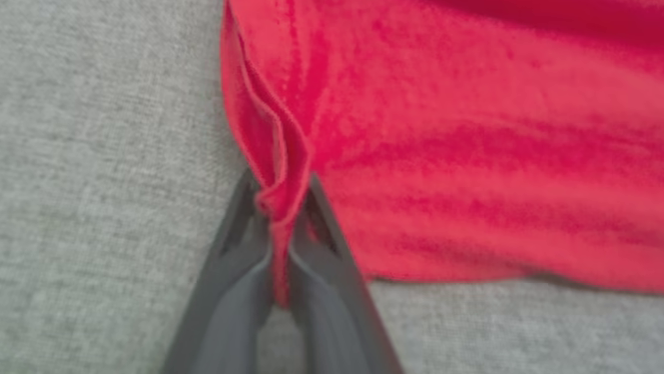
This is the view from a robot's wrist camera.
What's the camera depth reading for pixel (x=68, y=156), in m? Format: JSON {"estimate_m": 0.090}
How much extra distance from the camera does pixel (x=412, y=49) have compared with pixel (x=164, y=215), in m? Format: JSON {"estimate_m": 0.034}
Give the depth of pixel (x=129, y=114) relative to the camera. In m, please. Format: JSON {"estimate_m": 0.097}
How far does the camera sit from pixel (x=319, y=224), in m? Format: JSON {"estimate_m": 0.087}
